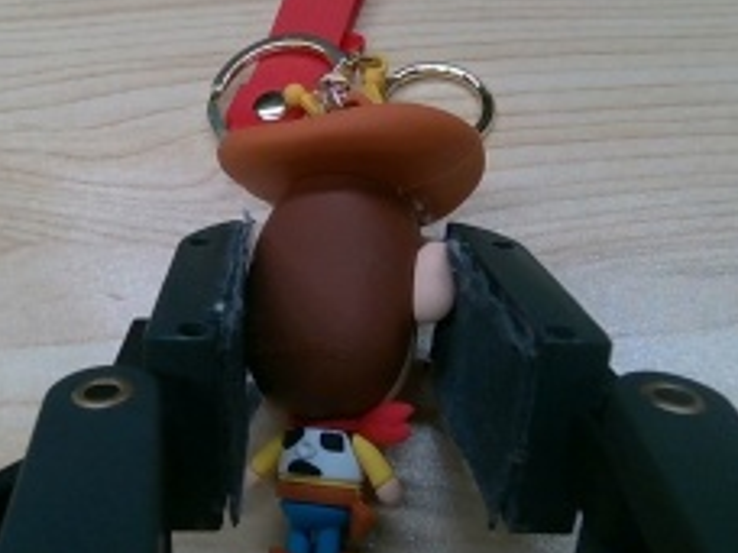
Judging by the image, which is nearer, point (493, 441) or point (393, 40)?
point (493, 441)

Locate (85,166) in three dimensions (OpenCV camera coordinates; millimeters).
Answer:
(-59, -23, 141)

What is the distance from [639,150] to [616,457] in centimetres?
8.2

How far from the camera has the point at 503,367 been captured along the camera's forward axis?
0.261 feet

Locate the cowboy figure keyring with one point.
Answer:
(338,341)

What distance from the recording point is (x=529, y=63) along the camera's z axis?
0.485 feet

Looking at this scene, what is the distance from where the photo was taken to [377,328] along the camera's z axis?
0.281ft

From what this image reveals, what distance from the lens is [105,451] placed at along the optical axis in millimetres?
60

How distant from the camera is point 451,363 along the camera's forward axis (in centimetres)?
9.3

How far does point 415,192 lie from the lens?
0.10 meters

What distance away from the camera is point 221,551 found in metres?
0.10

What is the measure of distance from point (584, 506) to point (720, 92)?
98mm

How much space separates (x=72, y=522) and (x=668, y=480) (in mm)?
48

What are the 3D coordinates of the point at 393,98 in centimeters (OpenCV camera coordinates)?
(0.5, -3.7, 14.6)

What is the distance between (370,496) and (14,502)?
57 millimetres

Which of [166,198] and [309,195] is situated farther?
[166,198]

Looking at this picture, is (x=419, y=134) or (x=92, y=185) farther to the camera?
(x=92, y=185)

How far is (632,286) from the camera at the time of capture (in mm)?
122
